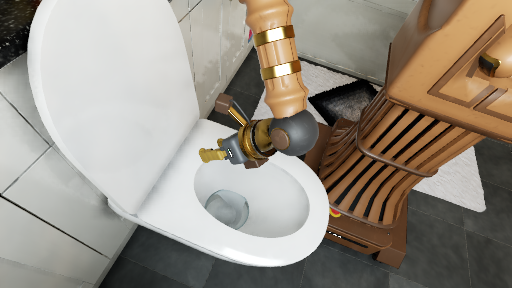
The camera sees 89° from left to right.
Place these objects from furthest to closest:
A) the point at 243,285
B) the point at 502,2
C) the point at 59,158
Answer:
the point at 243,285
the point at 59,158
the point at 502,2

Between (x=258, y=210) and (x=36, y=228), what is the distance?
0.585 meters

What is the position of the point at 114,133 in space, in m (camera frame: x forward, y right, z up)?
(0.497, -0.269, 0.020)

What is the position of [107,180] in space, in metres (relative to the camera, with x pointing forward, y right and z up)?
(0.516, -0.293, -0.072)

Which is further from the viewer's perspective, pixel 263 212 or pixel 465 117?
pixel 263 212

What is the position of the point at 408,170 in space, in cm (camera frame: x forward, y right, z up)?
(79.3, 46.2, -8.0)

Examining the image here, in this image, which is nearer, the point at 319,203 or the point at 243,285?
the point at 319,203

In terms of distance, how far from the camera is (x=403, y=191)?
2.951 ft

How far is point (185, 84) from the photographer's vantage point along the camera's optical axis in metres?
0.694

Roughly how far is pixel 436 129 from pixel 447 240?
2.632 ft

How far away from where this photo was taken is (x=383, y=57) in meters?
1.559

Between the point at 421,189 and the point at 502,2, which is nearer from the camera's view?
the point at 502,2

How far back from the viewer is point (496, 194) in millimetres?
1340

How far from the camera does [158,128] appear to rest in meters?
0.633

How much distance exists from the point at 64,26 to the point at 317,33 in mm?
1481

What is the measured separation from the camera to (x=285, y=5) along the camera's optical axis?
316 millimetres

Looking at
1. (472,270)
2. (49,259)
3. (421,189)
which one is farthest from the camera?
(421,189)

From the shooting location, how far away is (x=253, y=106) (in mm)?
1451

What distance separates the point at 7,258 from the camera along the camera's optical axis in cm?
45.9

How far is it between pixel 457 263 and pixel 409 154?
73.2 cm

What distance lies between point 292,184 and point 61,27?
2.142 ft

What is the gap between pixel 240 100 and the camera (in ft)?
4.799

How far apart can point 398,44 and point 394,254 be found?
29.84 inches
